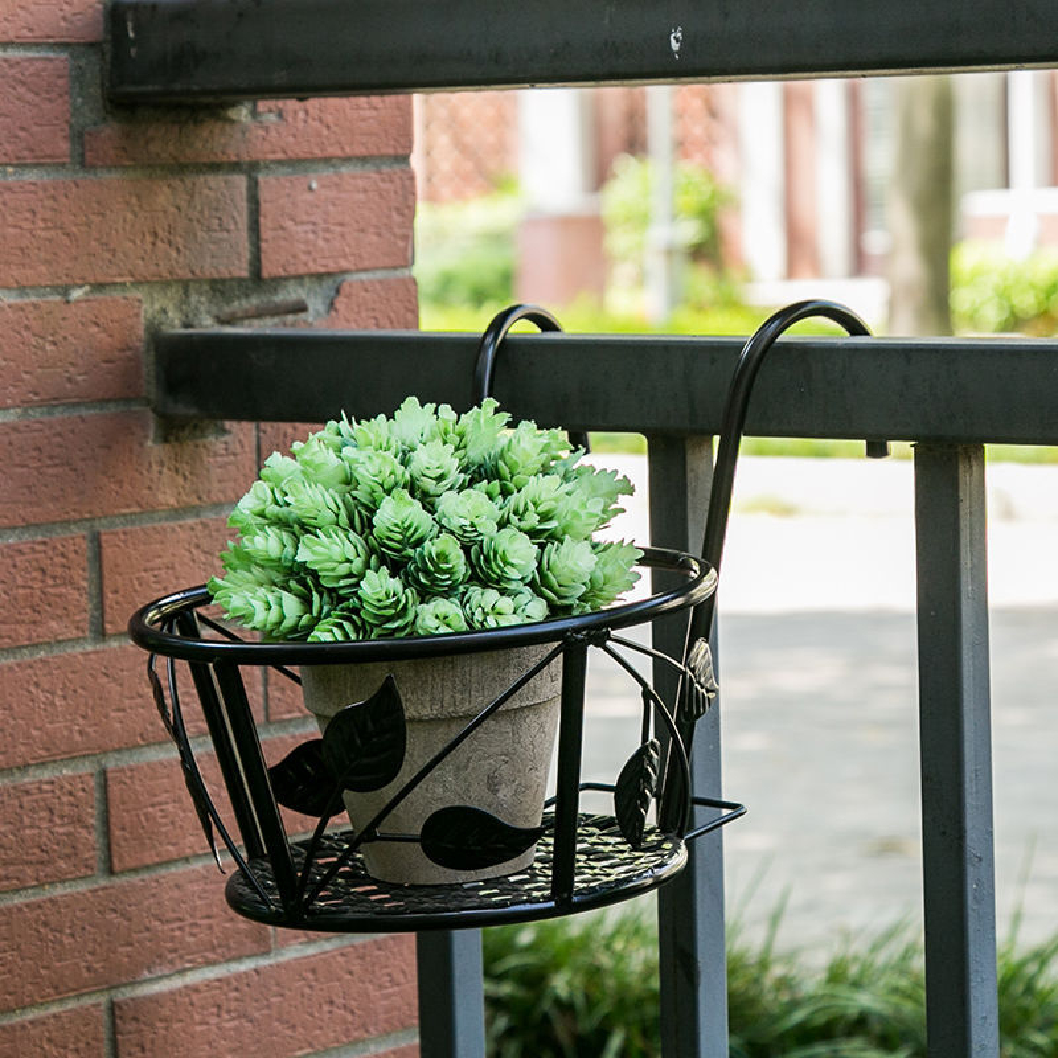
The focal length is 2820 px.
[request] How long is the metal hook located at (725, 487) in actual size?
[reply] 0.25 metres
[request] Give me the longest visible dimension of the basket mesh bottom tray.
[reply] 0.21 metres
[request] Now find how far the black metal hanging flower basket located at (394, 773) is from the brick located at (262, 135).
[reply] 0.61 metres
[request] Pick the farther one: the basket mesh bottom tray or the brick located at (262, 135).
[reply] The brick
